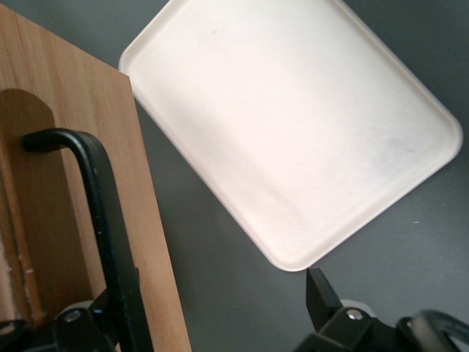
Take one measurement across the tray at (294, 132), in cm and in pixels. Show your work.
True size ~ 27.8 cm
Edge pixels: (197, 173), (370, 31)
Apparent size = sqrt((370 - 197)**2 + (173 - 31)**2) = 224 px
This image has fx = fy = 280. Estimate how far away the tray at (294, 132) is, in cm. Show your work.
Distance from the camera = focal length * true size / apparent size = 280 * 27.8 / 224 = 34.8 cm
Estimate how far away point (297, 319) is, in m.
0.373
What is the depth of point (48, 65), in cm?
15.0
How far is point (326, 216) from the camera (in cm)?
35.9
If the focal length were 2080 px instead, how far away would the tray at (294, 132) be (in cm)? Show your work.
Distance from the camera = focal length * true size / apparent size = 2080 * 27.8 / 224 = 258.1 cm
